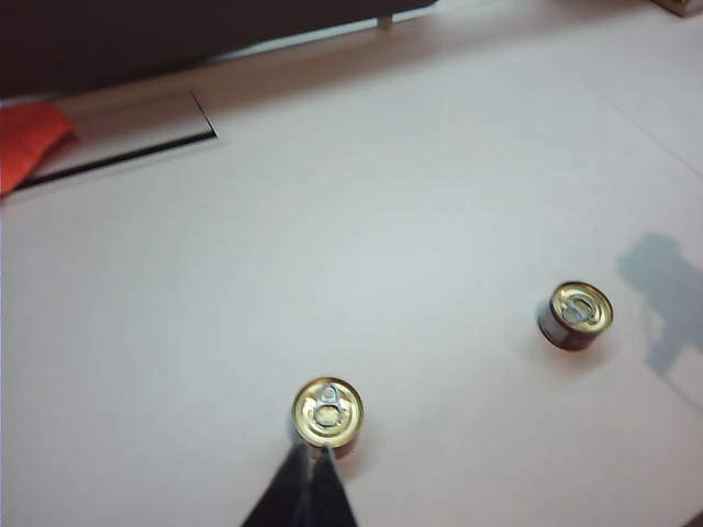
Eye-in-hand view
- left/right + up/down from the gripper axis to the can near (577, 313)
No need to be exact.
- right by 20 centimeters, down by 18 centimeters
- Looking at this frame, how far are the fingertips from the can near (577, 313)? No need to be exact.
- 41 centimeters
